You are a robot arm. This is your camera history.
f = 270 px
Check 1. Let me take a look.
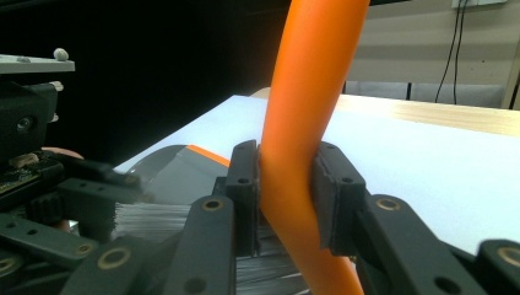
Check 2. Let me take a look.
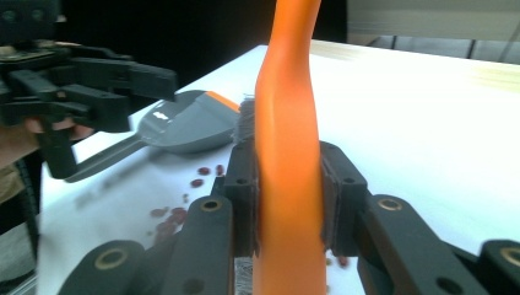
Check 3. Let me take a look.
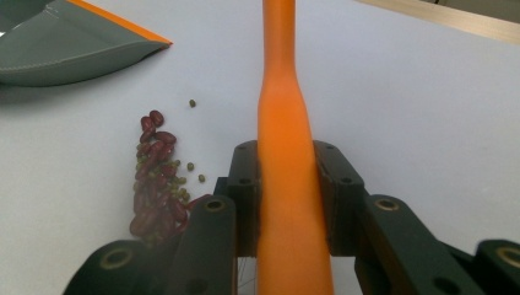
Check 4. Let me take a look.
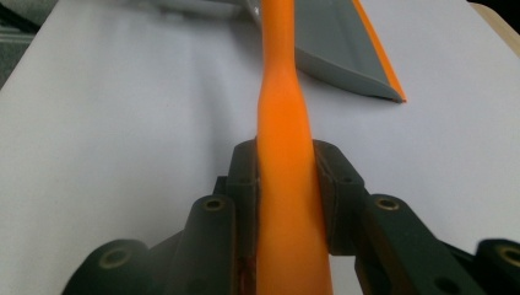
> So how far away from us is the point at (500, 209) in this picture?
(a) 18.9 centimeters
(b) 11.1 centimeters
a
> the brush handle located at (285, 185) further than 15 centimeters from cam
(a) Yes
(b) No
b
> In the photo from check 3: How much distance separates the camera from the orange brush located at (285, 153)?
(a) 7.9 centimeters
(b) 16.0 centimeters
a
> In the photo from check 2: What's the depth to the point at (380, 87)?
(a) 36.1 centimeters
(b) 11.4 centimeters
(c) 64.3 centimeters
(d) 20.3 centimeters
a
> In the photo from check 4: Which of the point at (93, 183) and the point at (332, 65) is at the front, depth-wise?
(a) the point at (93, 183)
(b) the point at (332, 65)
a
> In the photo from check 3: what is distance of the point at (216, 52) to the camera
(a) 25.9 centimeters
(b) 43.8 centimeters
a
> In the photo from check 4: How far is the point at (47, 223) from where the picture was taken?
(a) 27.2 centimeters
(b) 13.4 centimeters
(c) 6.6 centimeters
b
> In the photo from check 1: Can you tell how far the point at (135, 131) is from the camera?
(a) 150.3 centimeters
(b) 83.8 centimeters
b
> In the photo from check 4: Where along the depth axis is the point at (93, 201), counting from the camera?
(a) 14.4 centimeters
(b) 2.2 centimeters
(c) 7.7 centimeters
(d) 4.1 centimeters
a
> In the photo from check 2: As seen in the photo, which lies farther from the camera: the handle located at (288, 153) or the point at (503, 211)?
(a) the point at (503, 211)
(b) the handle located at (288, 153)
a
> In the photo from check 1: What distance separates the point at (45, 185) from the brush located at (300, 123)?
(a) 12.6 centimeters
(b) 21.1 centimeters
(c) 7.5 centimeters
a
